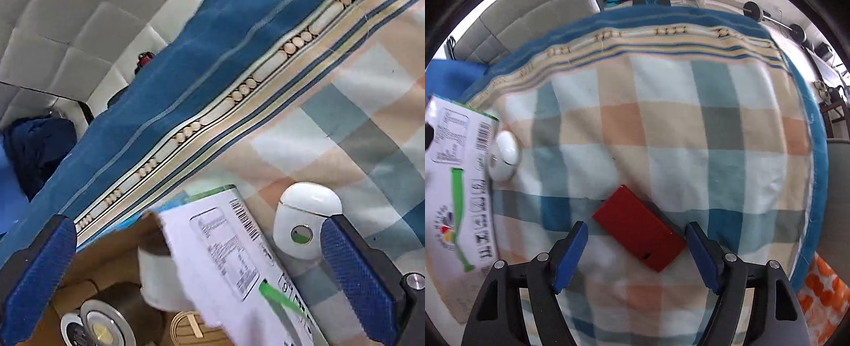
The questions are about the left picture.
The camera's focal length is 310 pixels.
Work out how far the white case at [303, 220] is from the camera's viewpoint. In millimetres, please. 184 mm
What's the z-distance of the surface at [139, 124] from the camera in millimetres? 222 mm
Distance of the gold lid at [205, 337] from the lens in millimetres? 208 mm
